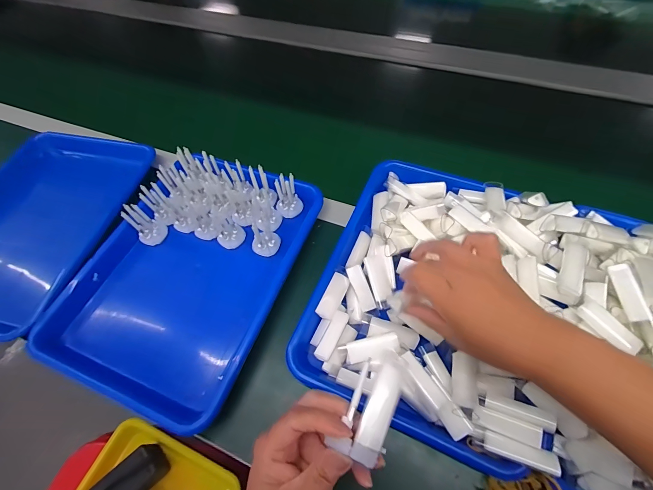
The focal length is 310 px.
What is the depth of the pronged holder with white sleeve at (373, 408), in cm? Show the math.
Edge pixels: (396, 361), (347, 456)
Physical size ≈ 7.5 cm
Apparent size = √((396 − 347)² + (456 − 361)²) = 107 px
Distance from the camera = focal length × physical size / apparent size = 310 × 7.5 / 107 = 21.7 cm
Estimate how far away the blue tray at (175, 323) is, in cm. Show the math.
Edge pixels: (298, 180), (163, 428)
Physical size ≈ 37.1 cm
Apparent size = √((298 − 163)² + (428 − 180)²) = 282 px
Distance from the camera = focal length × physical size / apparent size = 310 × 37.1 / 282 = 40.8 cm
